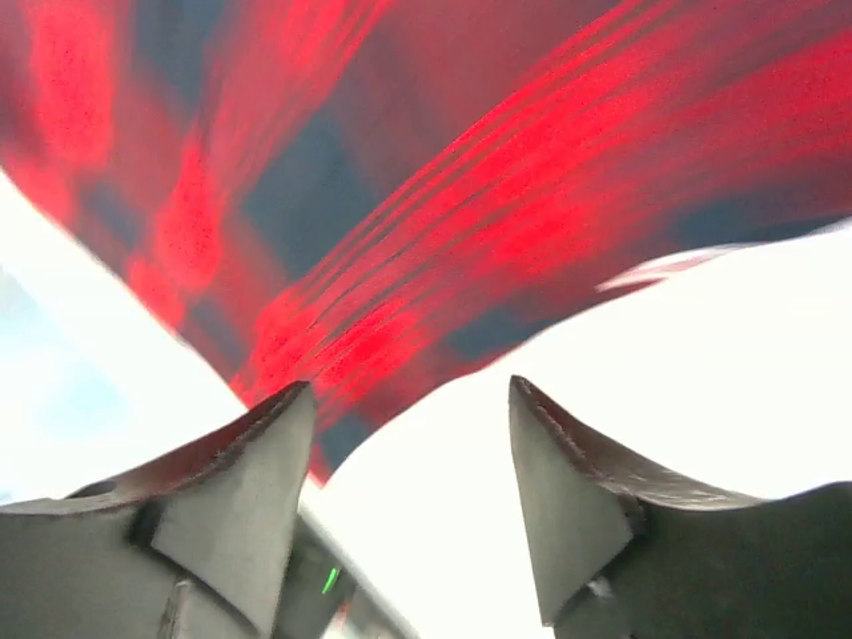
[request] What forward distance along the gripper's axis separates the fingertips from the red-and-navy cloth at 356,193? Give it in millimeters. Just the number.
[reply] 85
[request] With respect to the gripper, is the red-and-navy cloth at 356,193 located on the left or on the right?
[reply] left
